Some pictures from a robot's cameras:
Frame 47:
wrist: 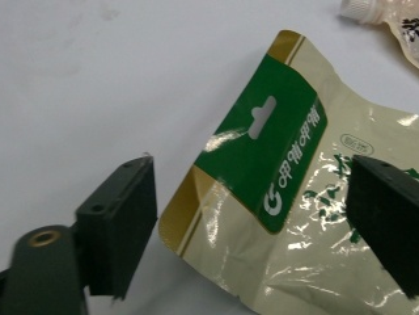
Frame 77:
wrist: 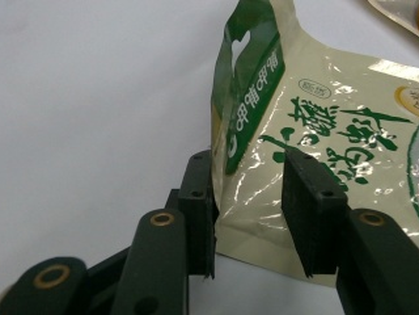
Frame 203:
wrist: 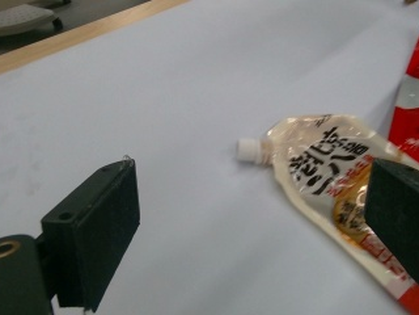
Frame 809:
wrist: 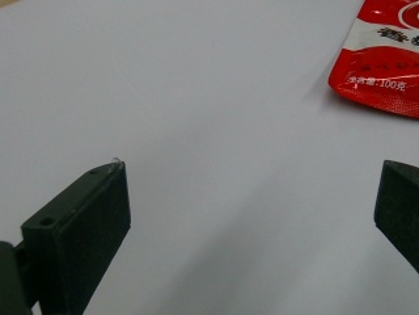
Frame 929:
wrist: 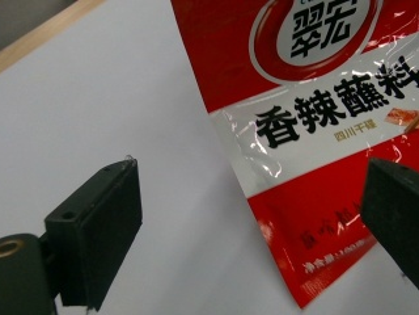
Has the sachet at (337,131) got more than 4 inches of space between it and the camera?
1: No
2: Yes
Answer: 2
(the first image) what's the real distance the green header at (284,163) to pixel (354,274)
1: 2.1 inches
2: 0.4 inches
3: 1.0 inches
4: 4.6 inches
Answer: 1
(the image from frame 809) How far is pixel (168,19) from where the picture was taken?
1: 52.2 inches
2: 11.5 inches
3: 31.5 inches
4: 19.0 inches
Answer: 2
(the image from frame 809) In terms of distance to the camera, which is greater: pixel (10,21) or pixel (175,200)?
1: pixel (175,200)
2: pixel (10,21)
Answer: 2
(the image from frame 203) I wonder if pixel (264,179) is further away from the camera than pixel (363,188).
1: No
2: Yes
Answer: 2
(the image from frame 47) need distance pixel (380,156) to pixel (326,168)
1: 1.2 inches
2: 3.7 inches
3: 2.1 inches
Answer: 1
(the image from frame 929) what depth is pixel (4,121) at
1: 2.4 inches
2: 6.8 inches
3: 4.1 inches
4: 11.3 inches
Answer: 4
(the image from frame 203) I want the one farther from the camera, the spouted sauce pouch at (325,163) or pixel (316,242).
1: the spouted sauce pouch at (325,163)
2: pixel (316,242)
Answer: 1
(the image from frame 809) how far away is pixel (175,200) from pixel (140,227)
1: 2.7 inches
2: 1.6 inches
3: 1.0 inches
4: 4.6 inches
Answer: 3
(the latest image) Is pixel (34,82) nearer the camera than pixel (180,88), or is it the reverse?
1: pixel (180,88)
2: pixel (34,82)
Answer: 1
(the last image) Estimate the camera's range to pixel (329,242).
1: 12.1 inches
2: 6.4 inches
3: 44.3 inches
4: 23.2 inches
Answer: 2
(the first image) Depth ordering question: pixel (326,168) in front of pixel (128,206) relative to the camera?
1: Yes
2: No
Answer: 2
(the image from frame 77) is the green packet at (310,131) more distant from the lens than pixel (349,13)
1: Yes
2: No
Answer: 2
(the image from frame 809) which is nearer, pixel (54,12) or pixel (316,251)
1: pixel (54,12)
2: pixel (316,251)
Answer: 2
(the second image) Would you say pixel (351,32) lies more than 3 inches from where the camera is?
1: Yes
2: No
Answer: 1
